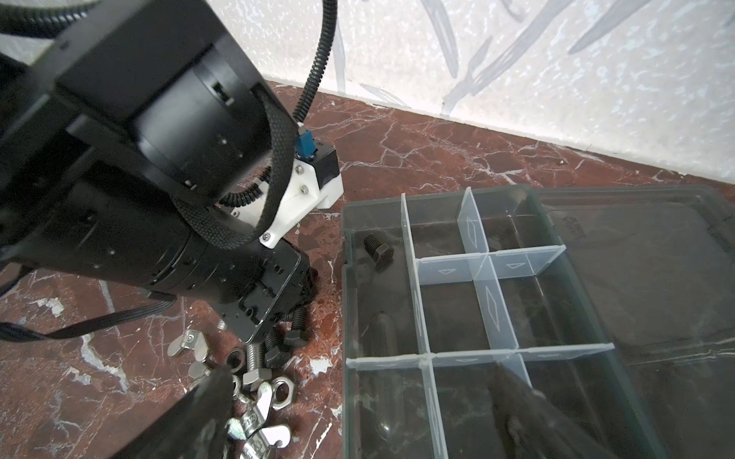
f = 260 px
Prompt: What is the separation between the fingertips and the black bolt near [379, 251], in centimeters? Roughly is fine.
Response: roughly 18 cm

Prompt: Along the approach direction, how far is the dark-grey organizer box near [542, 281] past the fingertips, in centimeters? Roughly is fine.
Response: 14 cm in the pointing direction.

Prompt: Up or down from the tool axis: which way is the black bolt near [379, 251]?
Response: It's down in the gripper's frame.

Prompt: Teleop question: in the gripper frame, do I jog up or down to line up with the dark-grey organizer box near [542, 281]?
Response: It's down in the gripper's frame.

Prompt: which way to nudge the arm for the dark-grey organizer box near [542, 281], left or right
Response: Right!

